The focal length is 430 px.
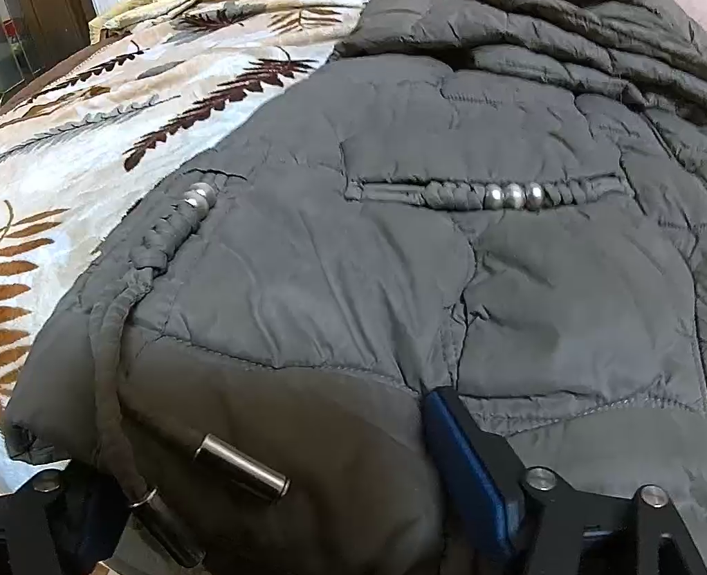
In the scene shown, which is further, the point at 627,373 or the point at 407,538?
the point at 627,373

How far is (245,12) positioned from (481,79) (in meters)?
0.501

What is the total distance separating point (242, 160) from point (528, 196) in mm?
123

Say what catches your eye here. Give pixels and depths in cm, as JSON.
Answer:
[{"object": "large grey quilted jacket", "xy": [471, 247], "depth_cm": 14.9}, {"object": "leaf-patterned blanket", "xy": [34, 204], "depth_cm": 23.3}]

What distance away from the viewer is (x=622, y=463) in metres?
0.088

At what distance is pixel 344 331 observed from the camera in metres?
0.118

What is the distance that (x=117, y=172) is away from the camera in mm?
250

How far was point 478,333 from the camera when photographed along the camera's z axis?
0.406 feet

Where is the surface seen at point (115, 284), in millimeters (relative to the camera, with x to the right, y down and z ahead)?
(-70, -1, 113)

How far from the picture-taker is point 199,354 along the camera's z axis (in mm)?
102

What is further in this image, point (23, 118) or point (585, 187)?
point (23, 118)

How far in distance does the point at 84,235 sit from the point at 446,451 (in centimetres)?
21.2

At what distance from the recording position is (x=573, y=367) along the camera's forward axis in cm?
11.1

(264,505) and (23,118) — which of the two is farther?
(23,118)

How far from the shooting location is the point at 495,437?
87mm

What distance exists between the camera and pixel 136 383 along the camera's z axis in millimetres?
94

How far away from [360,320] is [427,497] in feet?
0.176

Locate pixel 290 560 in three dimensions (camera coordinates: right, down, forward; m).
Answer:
(-0.012, 0.062, 0.082)
